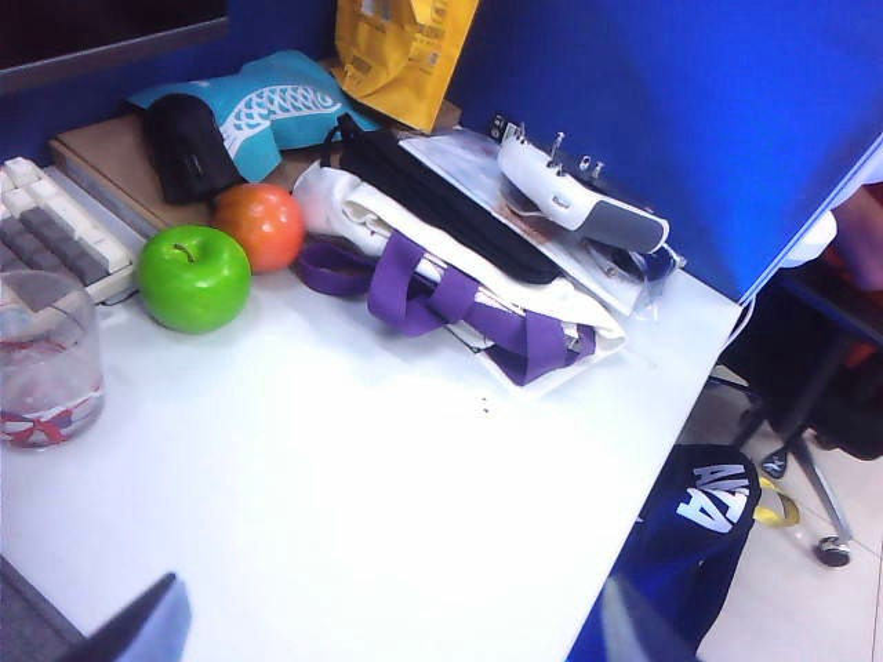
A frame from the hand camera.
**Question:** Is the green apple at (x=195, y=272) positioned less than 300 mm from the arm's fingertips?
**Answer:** no

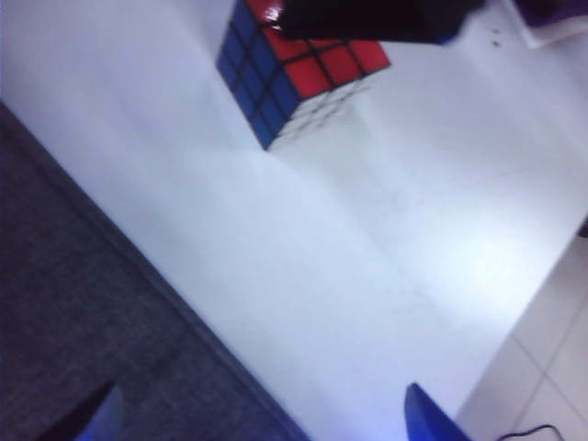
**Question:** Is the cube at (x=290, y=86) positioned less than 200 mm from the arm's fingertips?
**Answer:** yes

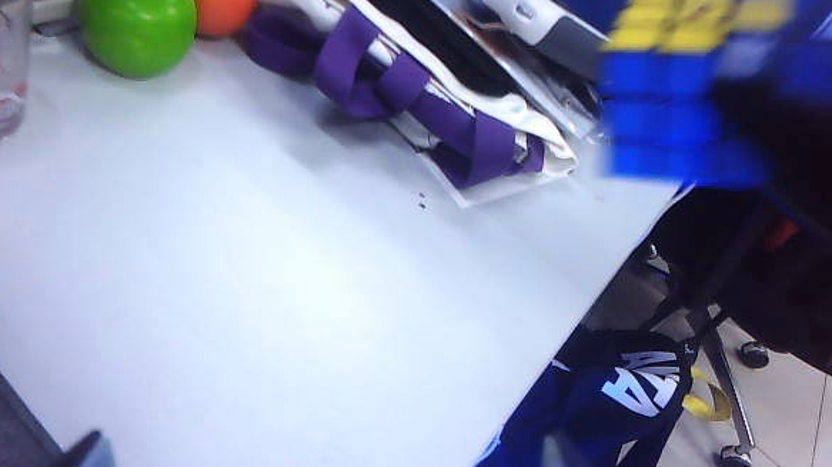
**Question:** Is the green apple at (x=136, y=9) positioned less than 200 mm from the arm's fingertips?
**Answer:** no

